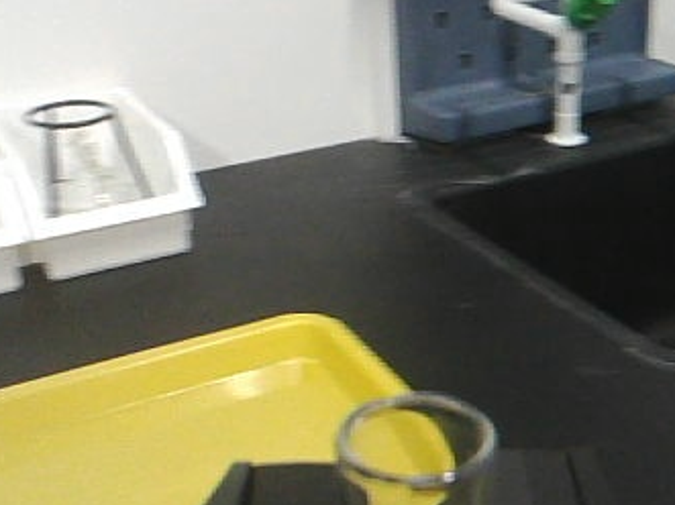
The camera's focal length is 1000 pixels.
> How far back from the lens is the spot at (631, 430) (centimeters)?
69.1 cm
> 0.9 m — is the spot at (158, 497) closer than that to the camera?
Yes
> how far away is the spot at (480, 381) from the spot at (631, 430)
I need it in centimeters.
12.1 cm
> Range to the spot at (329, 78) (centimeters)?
124.9 cm
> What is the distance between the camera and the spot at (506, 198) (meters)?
1.147 m
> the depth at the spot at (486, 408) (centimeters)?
71.7 cm
